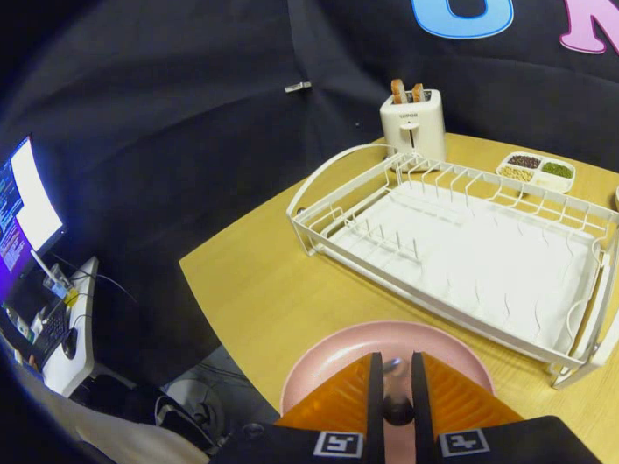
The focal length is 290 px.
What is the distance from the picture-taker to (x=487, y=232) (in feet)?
1.095

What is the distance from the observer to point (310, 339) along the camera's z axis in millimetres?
295

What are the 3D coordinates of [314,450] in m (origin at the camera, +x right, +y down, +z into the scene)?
(-0.006, 0.069, 0.059)

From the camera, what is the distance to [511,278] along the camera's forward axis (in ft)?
0.854

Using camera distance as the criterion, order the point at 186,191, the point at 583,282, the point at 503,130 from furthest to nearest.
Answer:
the point at 186,191 > the point at 503,130 > the point at 583,282

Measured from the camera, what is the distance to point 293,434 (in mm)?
67

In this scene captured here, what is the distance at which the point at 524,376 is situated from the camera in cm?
17.2

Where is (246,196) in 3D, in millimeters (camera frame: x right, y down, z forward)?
(-224, -138, 979)

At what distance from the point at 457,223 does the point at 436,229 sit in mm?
34

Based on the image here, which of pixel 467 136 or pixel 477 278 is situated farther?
pixel 467 136

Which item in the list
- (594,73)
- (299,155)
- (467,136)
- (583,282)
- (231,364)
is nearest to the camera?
(583,282)

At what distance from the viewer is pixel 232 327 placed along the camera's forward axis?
0.349 metres

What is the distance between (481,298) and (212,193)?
0.867 metres

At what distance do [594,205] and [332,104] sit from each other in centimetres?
88.5

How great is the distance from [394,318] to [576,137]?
66.5 cm

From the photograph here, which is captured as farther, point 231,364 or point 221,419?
point 231,364

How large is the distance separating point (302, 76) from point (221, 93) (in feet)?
0.944

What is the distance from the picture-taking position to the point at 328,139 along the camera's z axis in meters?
0.985

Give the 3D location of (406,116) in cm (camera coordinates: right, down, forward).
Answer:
(15.9, -24.1, 45.4)

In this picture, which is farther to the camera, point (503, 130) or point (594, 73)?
point (503, 130)

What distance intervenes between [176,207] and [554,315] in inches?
38.86

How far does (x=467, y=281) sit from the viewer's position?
0.922 feet

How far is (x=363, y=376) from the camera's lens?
11.2 cm
